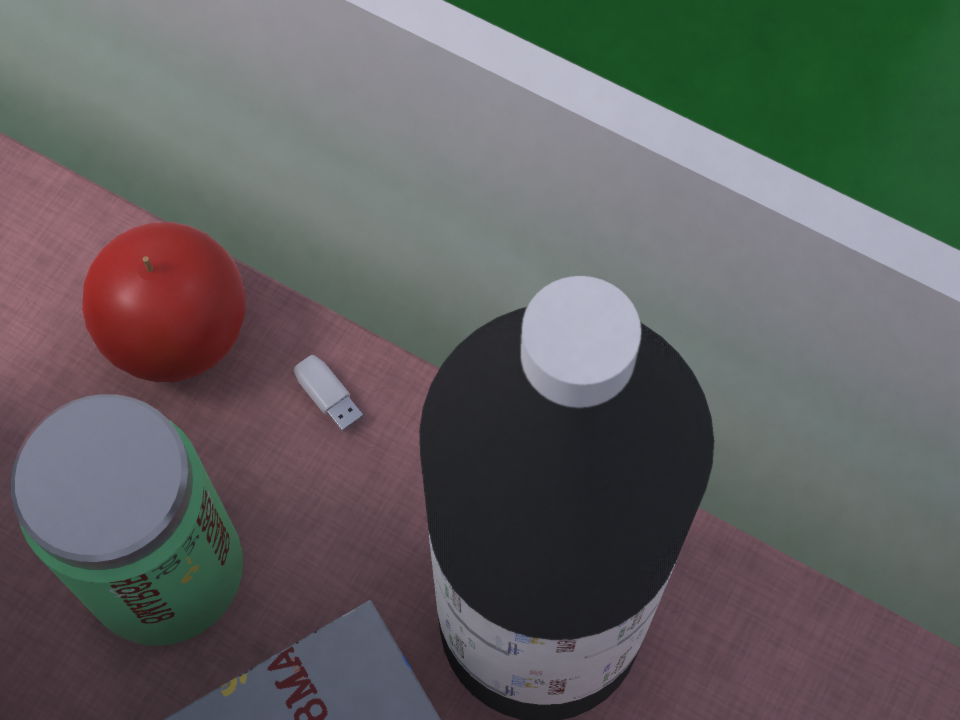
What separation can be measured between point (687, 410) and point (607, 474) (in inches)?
1.52

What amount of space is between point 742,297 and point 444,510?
268 millimetres

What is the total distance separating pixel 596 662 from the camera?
572 millimetres

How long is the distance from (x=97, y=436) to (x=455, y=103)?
0.21m

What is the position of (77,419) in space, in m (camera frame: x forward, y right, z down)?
(0.581, -0.148, 0.022)

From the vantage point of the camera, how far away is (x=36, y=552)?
58.2cm

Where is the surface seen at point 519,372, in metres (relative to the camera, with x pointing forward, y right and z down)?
(0.417, 0.010, 0.003)

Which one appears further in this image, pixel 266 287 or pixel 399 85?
pixel 266 287

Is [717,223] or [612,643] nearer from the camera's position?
[612,643]

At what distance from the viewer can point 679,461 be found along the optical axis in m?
0.45

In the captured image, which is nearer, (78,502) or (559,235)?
(78,502)

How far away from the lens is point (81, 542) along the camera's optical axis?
56.3 cm

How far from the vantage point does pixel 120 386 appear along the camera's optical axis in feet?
2.39

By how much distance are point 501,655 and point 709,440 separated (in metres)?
0.14

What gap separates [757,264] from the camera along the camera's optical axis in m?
0.66

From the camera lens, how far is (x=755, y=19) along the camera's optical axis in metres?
1.77

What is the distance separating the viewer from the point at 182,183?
3.077ft
